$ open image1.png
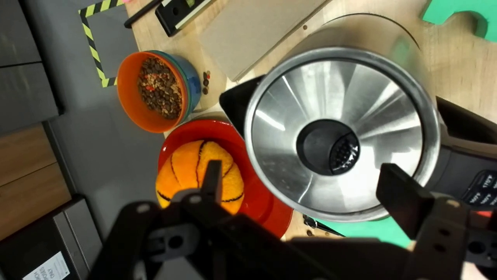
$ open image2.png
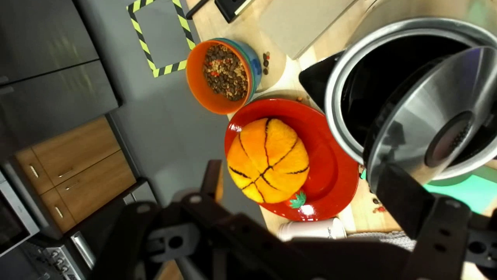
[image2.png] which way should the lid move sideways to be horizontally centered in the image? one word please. left
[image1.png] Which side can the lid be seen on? right
